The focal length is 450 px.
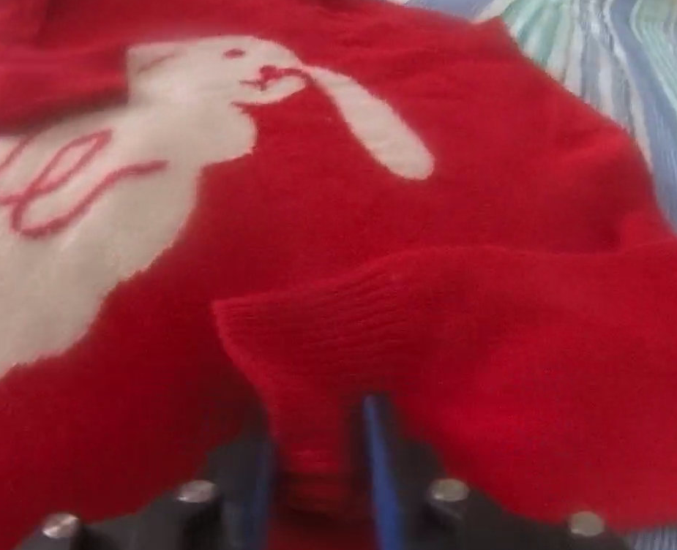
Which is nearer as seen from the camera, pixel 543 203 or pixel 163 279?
pixel 163 279

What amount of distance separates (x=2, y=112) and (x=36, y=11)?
0.366ft

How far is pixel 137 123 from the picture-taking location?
164mm

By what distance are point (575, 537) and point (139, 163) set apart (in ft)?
0.55

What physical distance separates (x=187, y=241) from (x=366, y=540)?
97 millimetres

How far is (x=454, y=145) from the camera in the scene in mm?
186

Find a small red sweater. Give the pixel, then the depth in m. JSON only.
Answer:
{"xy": [184, 300], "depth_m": 0.120}

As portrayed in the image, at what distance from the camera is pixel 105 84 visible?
0.573ft

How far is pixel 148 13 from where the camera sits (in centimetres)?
22.4

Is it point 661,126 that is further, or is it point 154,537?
point 661,126

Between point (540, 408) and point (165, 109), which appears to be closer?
point (540, 408)

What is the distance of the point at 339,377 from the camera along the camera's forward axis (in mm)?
115

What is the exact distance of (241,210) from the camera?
144 millimetres

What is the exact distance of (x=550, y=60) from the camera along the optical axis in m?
0.28

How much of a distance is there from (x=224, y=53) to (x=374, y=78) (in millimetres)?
78

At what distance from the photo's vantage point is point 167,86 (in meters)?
0.19

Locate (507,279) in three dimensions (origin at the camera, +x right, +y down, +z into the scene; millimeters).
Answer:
(54, 1, 137)

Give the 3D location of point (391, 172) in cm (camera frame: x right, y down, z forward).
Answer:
(2.0, -3.9, 17.0)
